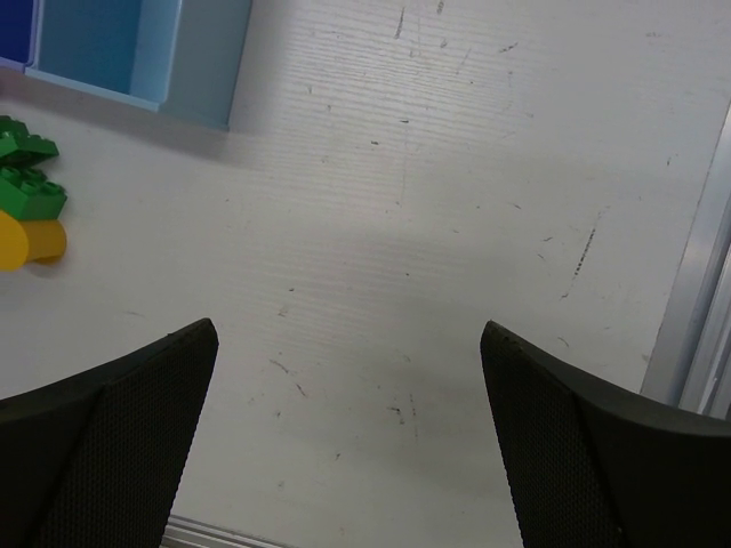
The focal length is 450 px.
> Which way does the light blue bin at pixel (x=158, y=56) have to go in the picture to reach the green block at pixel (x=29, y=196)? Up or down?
down
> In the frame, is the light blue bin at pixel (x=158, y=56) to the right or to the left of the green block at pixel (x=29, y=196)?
right
